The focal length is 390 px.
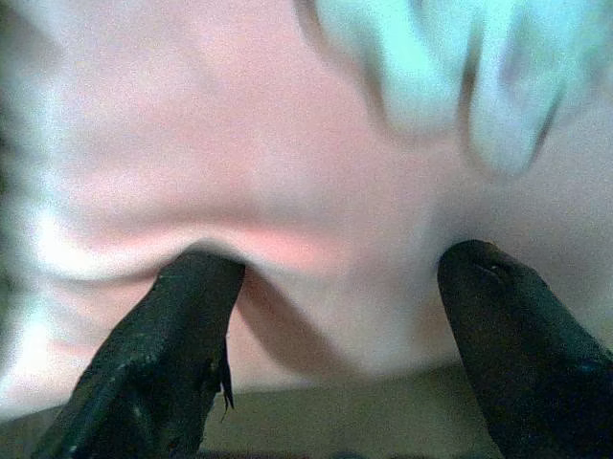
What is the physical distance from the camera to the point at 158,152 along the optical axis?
84 millimetres

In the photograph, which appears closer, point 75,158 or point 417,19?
point 417,19

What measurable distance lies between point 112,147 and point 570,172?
0.100m

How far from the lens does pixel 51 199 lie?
0.302 feet

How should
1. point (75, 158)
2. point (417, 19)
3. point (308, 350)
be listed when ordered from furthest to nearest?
point (308, 350), point (75, 158), point (417, 19)

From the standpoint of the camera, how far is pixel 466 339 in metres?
0.084

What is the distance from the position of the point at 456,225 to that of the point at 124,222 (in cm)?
7.9

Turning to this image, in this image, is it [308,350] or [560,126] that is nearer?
[560,126]

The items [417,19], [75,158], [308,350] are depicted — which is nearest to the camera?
[417,19]

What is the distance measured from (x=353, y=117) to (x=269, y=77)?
0.018 metres

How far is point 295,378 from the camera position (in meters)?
0.125

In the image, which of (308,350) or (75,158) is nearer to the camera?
(75,158)

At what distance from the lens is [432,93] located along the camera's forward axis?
71 millimetres

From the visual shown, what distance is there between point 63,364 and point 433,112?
13.4cm

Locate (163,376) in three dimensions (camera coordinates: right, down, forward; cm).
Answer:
(-2.3, 2.3, 6.0)

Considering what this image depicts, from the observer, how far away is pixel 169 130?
0.267 ft

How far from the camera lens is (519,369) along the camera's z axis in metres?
0.067

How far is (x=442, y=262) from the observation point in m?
0.091

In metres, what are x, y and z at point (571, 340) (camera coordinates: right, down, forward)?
(0.040, 0.017, 0.060)

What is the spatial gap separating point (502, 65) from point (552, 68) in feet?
0.033

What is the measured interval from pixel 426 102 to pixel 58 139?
78mm

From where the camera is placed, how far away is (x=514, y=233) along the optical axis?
3.78 inches

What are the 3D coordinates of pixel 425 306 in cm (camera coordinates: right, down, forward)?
(3.0, 2.1, 10.5)
